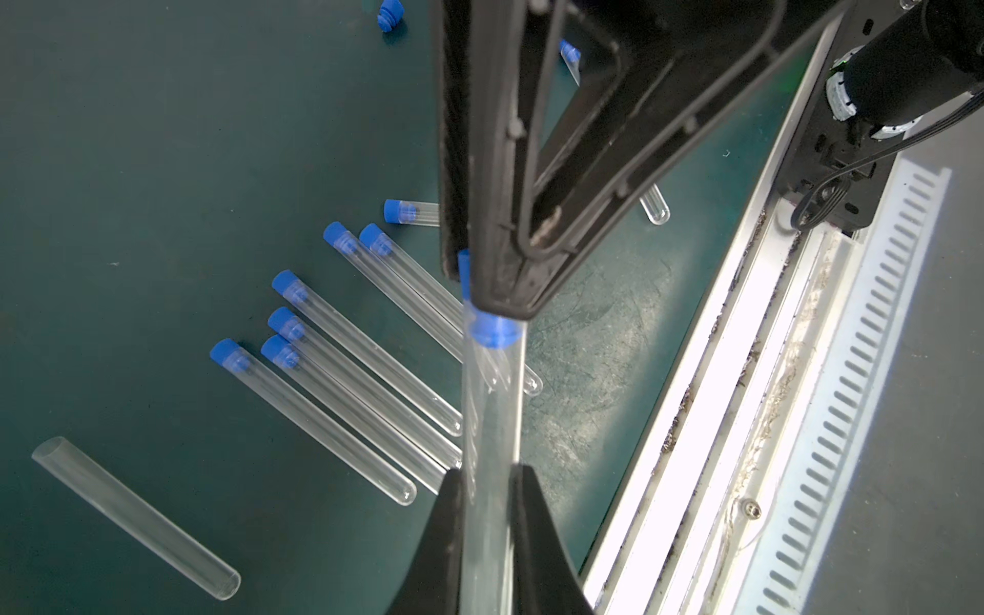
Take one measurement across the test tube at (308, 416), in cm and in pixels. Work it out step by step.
Real size ≈ 16.0 cm
Edges: (216, 344), (413, 499)
Size in the image = √((413 − 216)² + (499 − 344)²) = 251 px
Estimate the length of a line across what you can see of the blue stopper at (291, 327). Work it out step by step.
Real size ≈ 2.5 cm
Edges: (273, 312), (302, 337)
Size in the image = √((302 − 273)² + (337 − 312)²) = 38 px
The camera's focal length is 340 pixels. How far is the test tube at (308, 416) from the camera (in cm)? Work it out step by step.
Distance from the camera = focal length × real size ÷ size in the image = 340 × 16.0 ÷ 251 = 21.7 cm
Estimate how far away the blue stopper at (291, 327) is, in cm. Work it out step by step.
Distance from the camera = focal length × real size ÷ size in the image = 340 × 2.5 ÷ 38 = 22.4 cm
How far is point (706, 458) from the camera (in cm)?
23.0
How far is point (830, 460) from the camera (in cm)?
22.9
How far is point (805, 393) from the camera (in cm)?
23.4
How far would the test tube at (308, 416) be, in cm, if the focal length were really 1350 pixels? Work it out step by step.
Distance from the camera = focal length × real size ÷ size in the image = 1350 × 16.0 ÷ 251 = 86.1 cm
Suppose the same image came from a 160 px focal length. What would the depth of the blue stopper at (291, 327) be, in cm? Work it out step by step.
Distance from the camera = focal length × real size ÷ size in the image = 160 × 2.5 ÷ 38 = 10.5 cm
